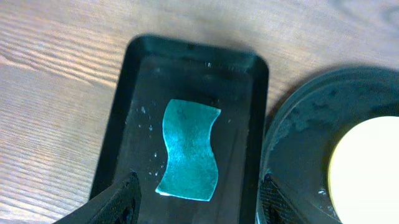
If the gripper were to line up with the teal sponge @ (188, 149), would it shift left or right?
left
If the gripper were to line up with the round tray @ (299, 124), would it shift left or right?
right
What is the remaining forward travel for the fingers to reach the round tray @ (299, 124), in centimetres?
18.1 centimetres
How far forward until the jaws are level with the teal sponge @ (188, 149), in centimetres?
12.6 centimetres
